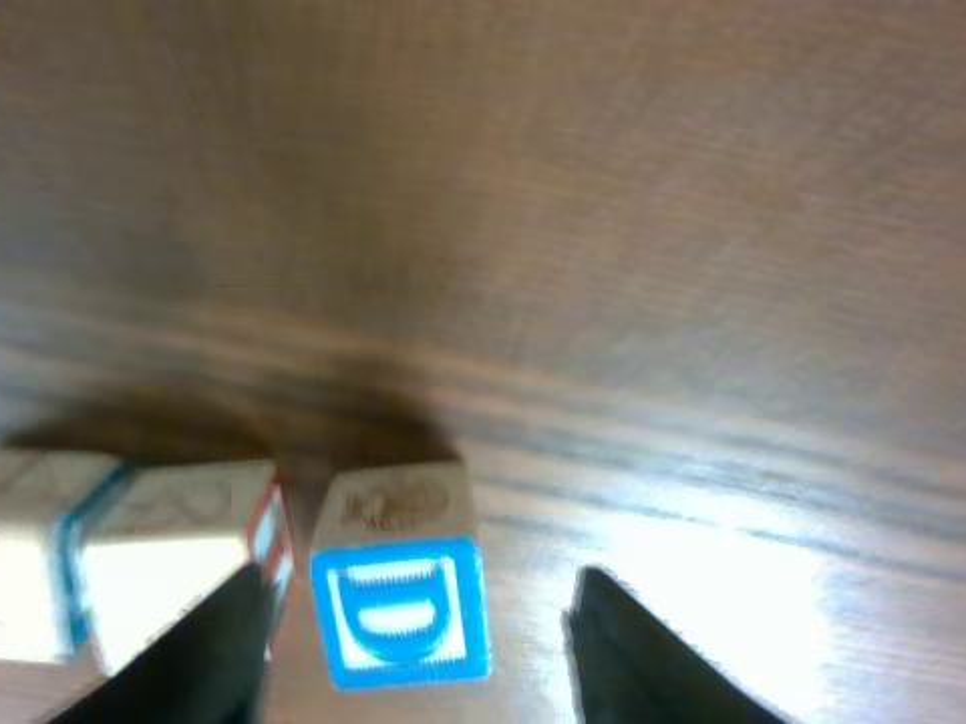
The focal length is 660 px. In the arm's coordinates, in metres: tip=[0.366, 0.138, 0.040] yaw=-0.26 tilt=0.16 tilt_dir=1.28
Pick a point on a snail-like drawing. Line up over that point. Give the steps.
Snail-like drawing: at (399, 503)
Where the gripper would land: (417, 534)
Error right in the image: about -0.004 m
Error up in the image: about 0.000 m
Image right, in the arm's axes = (cos(yaw), sin(yaw)) = (cos(-0.26), sin(-0.26)) = (0.966, -0.257)
Image up, in the arm's axes = (-sin(yaw), cos(yaw)) = (0.257, 0.966)
Move = error right * image right + error up * image up = -0.004 * (0.966, -0.257) + 0.000 * (0.257, 0.966) = (-0.004, 0.001) m
Target = tip + move = (0.366, 0.138) + (-0.004, 0.001) = (0.362, 0.139) m
Distance to move = sqrt((-0.004)^2 + 0.001^2) = 0.004 m
Lined up before the move (within 0.02 m)? 0.004 < 0.02, so yes
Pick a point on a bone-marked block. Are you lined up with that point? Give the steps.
Bone-marked block: at (395, 564)
Where the gripper would land: (417, 534)
Error right in the image: about -0.004 m
Error up in the image: about -0.004 m
Image right, in the arm's axes = (cos(yaw), sin(yaw)) = (cos(-0.26), sin(-0.26)) = (0.966, -0.257)
Image up, in the arm's axes = (-sin(yaw), cos(yaw)) = (0.257, 0.966)
Move = error right * image right + error up * image up = -0.004 * (0.966, -0.257) + (-0.004) * (0.257, 0.966) = (-0.005, -0.003) m
Target = tip + move = (0.366, 0.138) + (-0.005, -0.003) = (0.361, 0.135) m
Distance to move = sqrt((-0.005)^2 + (-0.003)^2) = 0.006 m
Lined up (within 0.02 m)? 0.006 < 0.02, so yes
